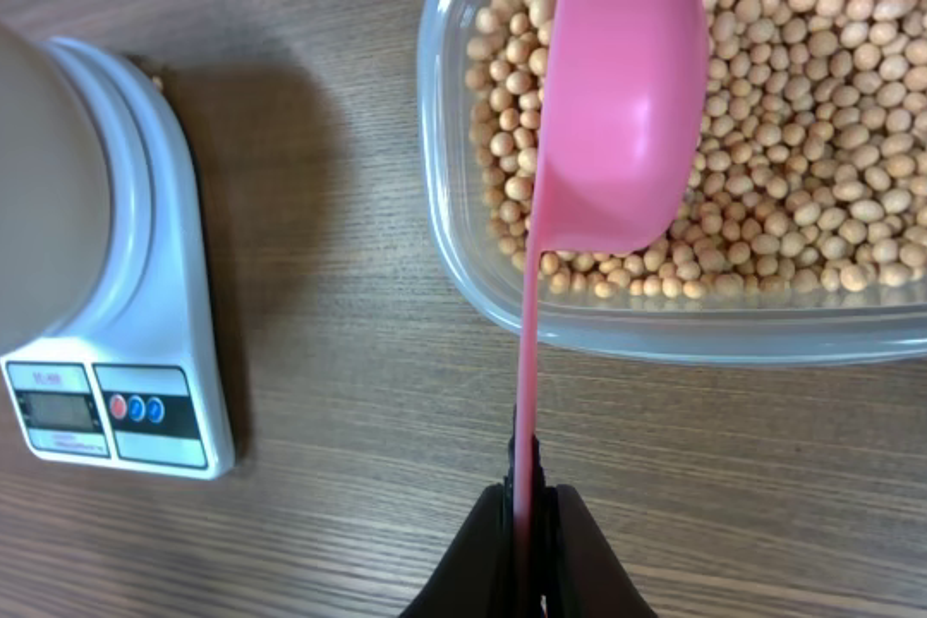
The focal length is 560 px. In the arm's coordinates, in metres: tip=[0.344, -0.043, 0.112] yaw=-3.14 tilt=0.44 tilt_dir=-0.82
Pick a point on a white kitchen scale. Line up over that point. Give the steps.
White kitchen scale: pixel (115, 380)
Going straight down, the gripper lands at: (632, 365)
Error right in the picture ~ -0.261 m
Error up in the picture ~ -0.025 m
Picture right, in the arm's axes = (cos(yaw), sin(yaw)) = (cos(-3.14), sin(-3.14)) = (-1.000, -0.002)
Picture up, in the arm's axes = (-sin(yaw), cos(yaw)) = (0.002, -1.000)
Move = error right * picture right + error up * picture up = -0.261 * (-1.000, -0.002) + (-0.025) * (0.002, -1.000) = (0.261, 0.026) m
Target = tip + move = (0.344, -0.043) + (0.261, 0.026) = (0.605, -0.017) m
Length of the move = sqrt(0.261**2 + 0.026**2) = 0.262 m
Lined up before the move (within 0.02 m)? 0.262 >= 0.02, so no
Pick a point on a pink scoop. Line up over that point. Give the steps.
Pink scoop: pixel (634, 100)
Going straight down, the gripper lands at: (632, 365)
Error right in the picture ~ 0.010 m
Error up in the picture ~ 0.075 m
Picture right, in the arm's axes = (cos(yaw), sin(yaw)) = (cos(-3.14), sin(-3.14)) = (-1.000, -0.002)
Picture up, in the arm's axes = (-sin(yaw), cos(yaw)) = (0.002, -1.000)
Move = error right * picture right + error up * picture up = 0.010 * (-1.000, -0.002) + 0.075 * (0.002, -1.000) = (-0.010, -0.075) m
Target = tip + move = (0.344, -0.043) + (-0.010, -0.075) = (0.334, -0.118) m
Length of the move = sqrt((-0.010)**2 + (-0.075)**2) = 0.076 m
Lined up before the move (within 0.02 m)? 0.076 >= 0.02, so no
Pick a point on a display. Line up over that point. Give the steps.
Display: pixel (59, 411)
Going straight down, the gripper lands at: (632, 365)
Error right in the picture ~ -0.314 m
Error up in the picture ~ -0.047 m
Picture right, in the arm's axes = (cos(yaw), sin(yaw)) = (cos(-3.14), sin(-3.14)) = (-1.000, -0.002)
Picture up, in the arm's axes = (-sin(yaw), cos(yaw)) = (0.002, -1.000)
Move = error right * picture right + error up * picture up = -0.314 * (-1.000, -0.002) + (-0.047) * (0.002, -1.000) = (0.314, 0.048) m
Target = tip + move = (0.344, -0.043) + (0.314, 0.048) = (0.658, 0.005) m
Length of the move = sqrt(0.314**2 + 0.048**2) = 0.318 m
Lined up before the move (within 0.02 m)? 0.318 >= 0.02, so no
